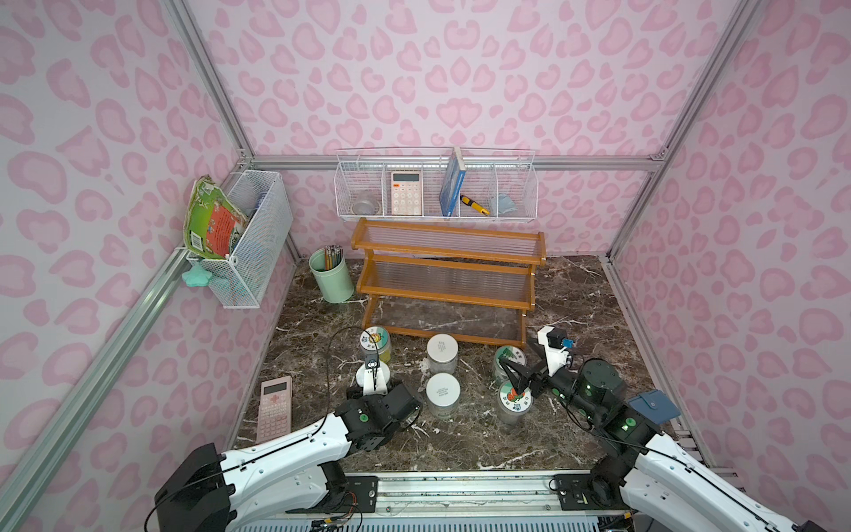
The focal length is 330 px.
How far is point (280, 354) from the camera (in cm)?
98.6
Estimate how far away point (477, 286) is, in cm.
114.6
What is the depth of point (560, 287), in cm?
113.9
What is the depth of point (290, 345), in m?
1.006
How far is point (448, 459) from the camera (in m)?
0.798
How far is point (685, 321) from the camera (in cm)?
93.4
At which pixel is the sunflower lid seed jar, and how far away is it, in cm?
(374, 340), 91.2 cm
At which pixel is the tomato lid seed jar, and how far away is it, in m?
(513, 407), 0.789 m
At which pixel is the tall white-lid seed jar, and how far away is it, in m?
(442, 350), 0.878 m
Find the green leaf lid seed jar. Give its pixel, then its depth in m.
(512, 352), 0.882 m
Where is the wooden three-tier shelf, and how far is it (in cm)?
(474, 284), 115.6 cm
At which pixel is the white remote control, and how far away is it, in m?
(274, 407), 0.867 m
